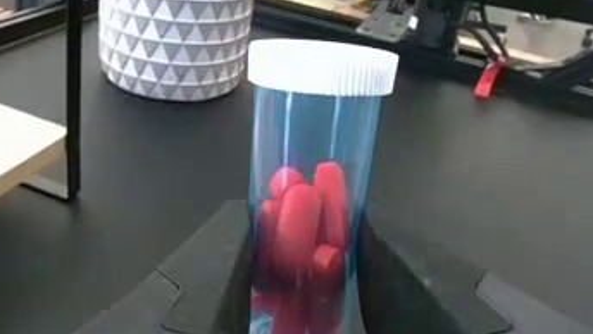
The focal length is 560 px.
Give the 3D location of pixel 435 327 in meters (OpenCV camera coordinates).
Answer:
(0.017, 0.020, 0.071)

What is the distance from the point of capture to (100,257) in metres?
0.299

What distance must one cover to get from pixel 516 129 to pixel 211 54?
292mm

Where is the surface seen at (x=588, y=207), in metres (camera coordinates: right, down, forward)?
(0.217, 0.029, 0.436)

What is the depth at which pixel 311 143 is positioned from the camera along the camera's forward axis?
0.096 meters

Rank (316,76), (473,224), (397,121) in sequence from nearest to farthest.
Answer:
(316,76), (473,224), (397,121)

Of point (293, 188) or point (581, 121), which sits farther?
point (581, 121)

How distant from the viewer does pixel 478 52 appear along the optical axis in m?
0.656

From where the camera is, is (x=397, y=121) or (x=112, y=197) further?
(x=397, y=121)

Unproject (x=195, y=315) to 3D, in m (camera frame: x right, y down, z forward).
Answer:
(-0.012, 0.017, 0.064)

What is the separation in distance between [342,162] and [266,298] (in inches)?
1.16

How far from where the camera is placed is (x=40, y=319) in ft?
0.849

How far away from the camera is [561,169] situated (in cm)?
48.1

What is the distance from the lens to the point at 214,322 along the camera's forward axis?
0.207 feet

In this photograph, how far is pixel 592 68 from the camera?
58.8 cm

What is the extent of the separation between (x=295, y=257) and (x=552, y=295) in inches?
11.48

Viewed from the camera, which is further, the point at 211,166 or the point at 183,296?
the point at 211,166

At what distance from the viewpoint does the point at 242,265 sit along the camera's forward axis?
8.3cm

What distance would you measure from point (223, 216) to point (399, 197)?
0.315 meters

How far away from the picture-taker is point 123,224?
325 millimetres

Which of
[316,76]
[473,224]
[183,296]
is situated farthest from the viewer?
[473,224]

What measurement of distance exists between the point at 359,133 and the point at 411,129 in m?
0.410

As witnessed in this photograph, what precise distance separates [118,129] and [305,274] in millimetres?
338
